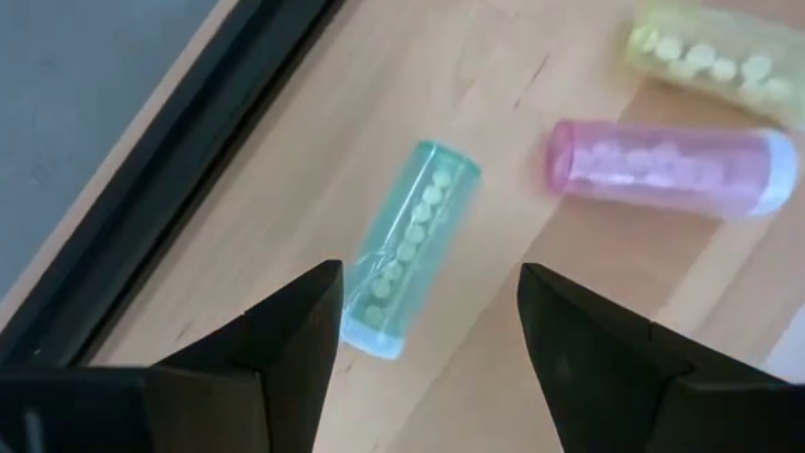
1. Relative to the green vial located at [408, 246], tell me if the pink vial located at [667, 171] is right or left in the image.
right
2. Moving the pink vial located at [667, 171] toward the green vial located at [408, 246]: up or down, as seen in the picture?
down
3. would the gripper's fingertips end up beyond the green vial located at [408, 246] after going 0.8 inches forward?
no
